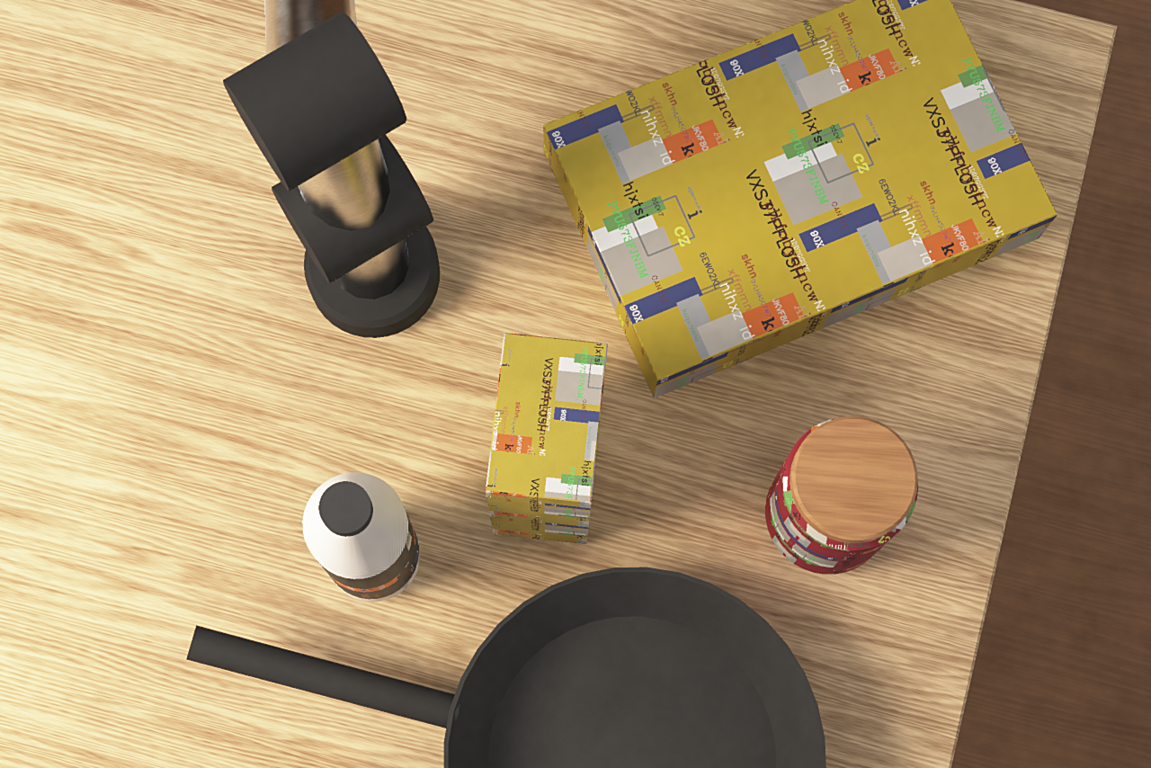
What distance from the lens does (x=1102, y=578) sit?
6.778 ft

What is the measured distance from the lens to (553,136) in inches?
53.95

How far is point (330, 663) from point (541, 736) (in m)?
0.15

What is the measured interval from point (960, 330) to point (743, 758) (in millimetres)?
325

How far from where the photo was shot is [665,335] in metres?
1.34

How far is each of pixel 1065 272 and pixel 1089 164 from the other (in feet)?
0.40

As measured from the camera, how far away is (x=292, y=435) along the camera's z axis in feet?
4.53

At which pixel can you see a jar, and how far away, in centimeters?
(842, 495), 123.6 centimeters

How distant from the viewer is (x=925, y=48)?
138.7 cm

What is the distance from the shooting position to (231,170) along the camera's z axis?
1.42 metres

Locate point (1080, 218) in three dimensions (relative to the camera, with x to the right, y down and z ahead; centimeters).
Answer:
(52.6, -17.3, 215.0)

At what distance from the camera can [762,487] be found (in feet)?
4.51

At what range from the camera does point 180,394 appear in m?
1.39

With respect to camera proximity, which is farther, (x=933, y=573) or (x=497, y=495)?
(x=933, y=573)

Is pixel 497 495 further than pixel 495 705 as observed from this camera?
No

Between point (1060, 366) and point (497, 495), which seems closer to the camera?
point (497, 495)

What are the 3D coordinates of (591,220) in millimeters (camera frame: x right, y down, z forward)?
(10, -107, 1358)

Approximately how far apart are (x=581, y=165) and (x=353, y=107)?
0.31m
